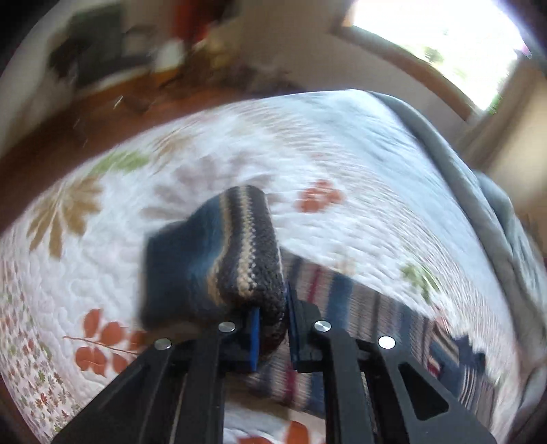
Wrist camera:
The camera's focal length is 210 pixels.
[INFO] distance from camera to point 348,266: 256 millimeters.
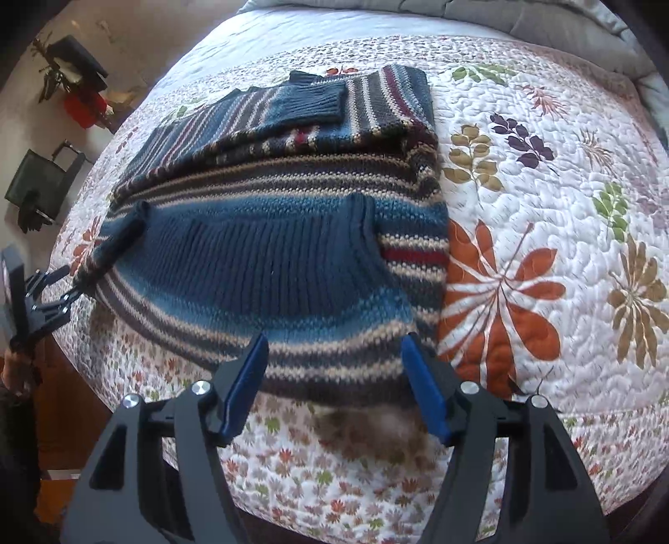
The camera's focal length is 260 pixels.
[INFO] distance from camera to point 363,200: 191 millimeters.
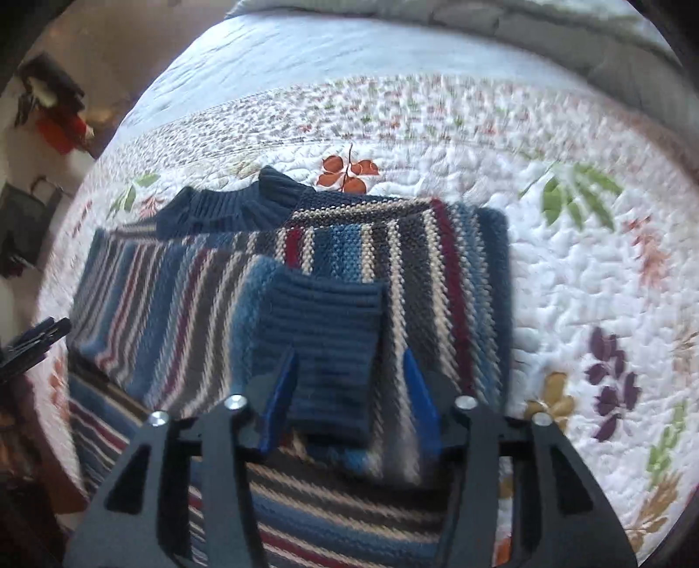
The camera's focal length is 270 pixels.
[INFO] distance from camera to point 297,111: 284 millimeters.
